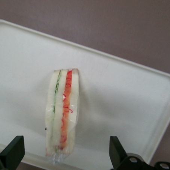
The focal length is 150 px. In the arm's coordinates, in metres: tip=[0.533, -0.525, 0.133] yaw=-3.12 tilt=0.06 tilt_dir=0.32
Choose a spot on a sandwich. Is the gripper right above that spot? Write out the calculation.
Sandwich: pixel (63, 116)
Going straight down, the gripper lands at: (72, 120)
Offset right in the picture ~ -0.014 m
Offset up in the picture ~ 0.006 m
Picture right, in the arm's axes = (cos(yaw), sin(yaw)) = (cos(-3.12), sin(-3.12)) = (-1.000, -0.022)
Picture up, in the arm's axes = (-sin(yaw), cos(yaw)) = (0.022, -1.000)
Move = offset right * picture right + offset up * picture up = -0.014 * (-1.000, -0.022) + 0.006 * (0.022, -1.000) = (0.014, -0.006) m
Goal = tip + move = (0.533, -0.525) + (0.014, -0.006) = (0.547, -0.531) m
Length of the move = sqrt(0.014**2 + (-0.006)**2) = 0.015 m
Lined up (within 0.02 m)? 0.015 < 0.02, so yes
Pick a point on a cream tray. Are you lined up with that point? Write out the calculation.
Cream tray: pixel (126, 97)
Going straight down, the gripper lands at: (72, 120)
Offset right in the picture ~ 0.098 m
Offset up in the picture ~ 0.018 m
Picture right, in the arm's axes = (cos(yaw), sin(yaw)) = (cos(-3.12), sin(-3.12)) = (-1.000, -0.022)
Picture up, in the arm's axes = (-sin(yaw), cos(yaw)) = (0.022, -1.000)
Move = offset right * picture right + offset up * picture up = 0.098 * (-1.000, -0.022) + 0.018 * (0.022, -1.000) = (-0.098, -0.020) m
Goal = tip + move = (0.533, -0.525) + (-0.098, -0.020) = (0.435, -0.545) m
Length of the move = sqrt((-0.098)**2 + (-0.020)**2) = 0.100 m
Lined up (within 0.02 m)? 0.100 >= 0.02, so no
